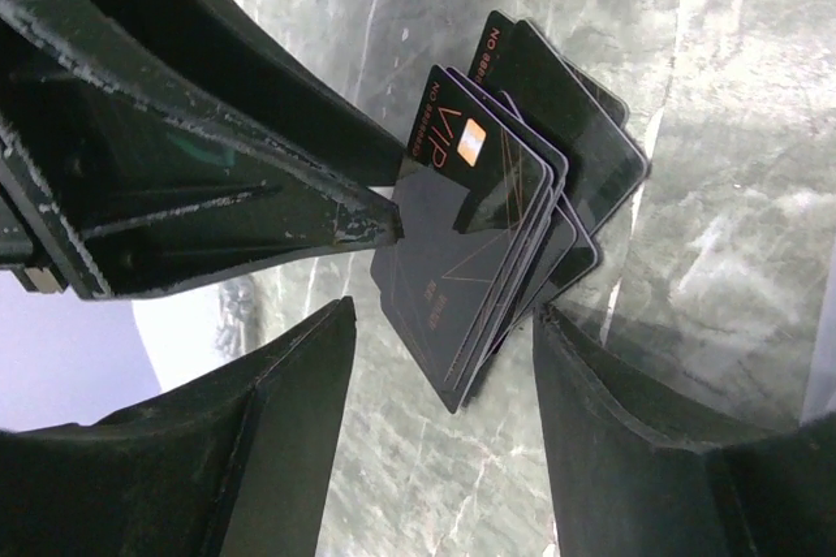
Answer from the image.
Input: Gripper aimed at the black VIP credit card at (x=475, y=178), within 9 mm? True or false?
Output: false
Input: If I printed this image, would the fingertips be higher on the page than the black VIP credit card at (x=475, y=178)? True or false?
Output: false
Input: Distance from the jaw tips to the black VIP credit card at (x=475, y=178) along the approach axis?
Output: about 31 mm
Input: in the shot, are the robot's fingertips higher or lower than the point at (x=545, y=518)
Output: higher
